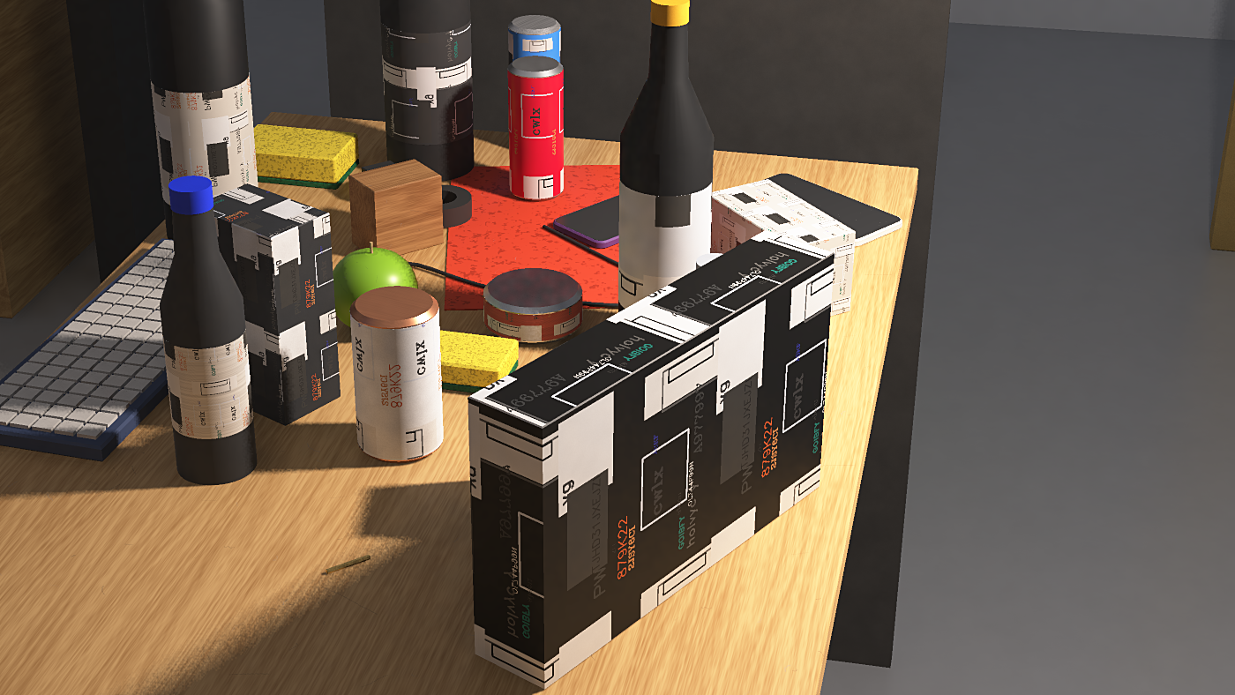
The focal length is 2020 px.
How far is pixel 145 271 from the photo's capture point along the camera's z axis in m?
1.791

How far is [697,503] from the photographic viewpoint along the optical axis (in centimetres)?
137.4

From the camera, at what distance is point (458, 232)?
1.907 meters

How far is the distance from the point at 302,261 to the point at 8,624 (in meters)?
0.358

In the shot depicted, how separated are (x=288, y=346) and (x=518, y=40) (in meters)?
0.583

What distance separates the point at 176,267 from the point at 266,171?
576 millimetres

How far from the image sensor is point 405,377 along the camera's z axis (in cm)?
149.9

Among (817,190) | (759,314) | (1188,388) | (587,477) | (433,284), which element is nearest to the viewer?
(587,477)

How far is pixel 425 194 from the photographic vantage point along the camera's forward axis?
185.3cm

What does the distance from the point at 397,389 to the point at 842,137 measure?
0.934 meters

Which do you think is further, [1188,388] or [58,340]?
[1188,388]

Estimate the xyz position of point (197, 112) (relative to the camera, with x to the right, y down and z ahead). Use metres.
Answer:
(-0.376, -0.210, 1.805)

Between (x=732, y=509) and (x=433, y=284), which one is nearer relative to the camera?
(x=732, y=509)

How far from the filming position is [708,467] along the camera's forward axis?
137.2cm

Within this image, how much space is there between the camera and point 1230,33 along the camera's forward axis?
4.804 m

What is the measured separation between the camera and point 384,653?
1323 mm

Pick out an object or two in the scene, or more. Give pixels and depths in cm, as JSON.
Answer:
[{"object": "sponge", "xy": [304, 156], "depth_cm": 198.8}]

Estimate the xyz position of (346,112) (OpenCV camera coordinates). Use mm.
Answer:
(-323, -280, 2405)
